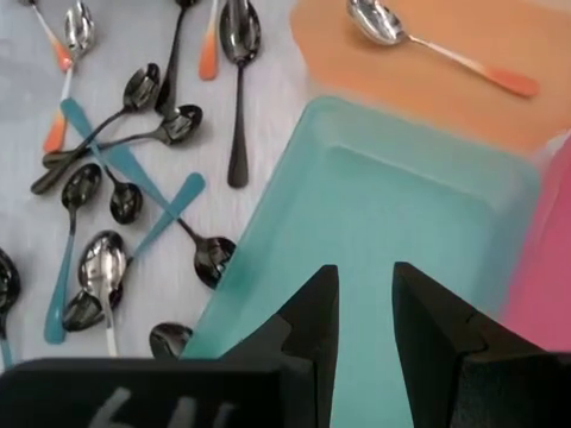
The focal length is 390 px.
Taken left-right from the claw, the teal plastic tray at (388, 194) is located 2in right.
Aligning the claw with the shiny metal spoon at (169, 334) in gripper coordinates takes 5in left and 6in down.
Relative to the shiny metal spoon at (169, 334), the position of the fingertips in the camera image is higher.
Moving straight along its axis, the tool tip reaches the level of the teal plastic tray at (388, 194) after 9in.
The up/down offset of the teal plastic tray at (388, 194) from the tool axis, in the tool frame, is 2in down.
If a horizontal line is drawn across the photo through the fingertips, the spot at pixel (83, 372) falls below it.
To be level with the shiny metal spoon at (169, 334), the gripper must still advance 6in.
